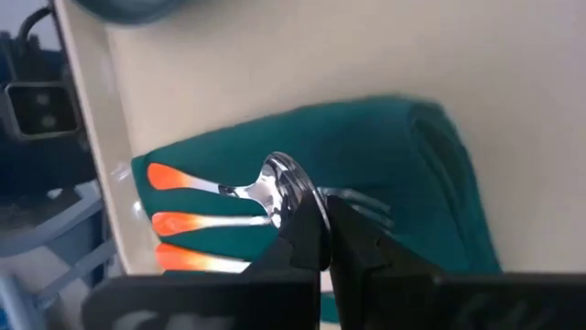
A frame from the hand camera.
the spot at pixel (516, 170) z distance from camera: 4.4 inches
depth reading for the spot at pixel (248, 72): 6.3 inches
the spot at pixel (125, 148) z-depth: 9.3 inches
range the spot at pixel (39, 135) to the spot at pixel (516, 170): 13.0 inches
range the spot at pixel (248, 72) to the spot at pixel (37, 111): 8.1 inches
estimated depth of the spot at pixel (271, 258): 2.5 inches
